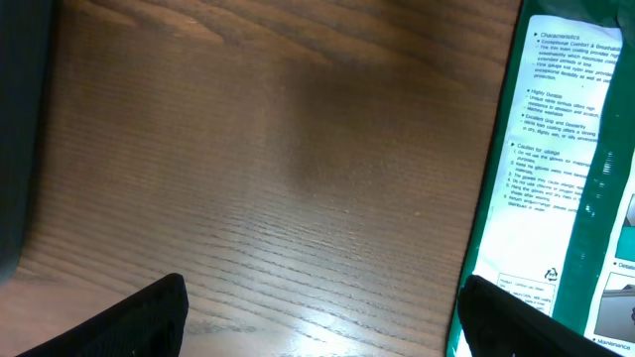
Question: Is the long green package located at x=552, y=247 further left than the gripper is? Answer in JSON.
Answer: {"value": false}

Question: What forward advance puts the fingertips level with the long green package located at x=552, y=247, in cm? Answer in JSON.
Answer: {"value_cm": 8.3}

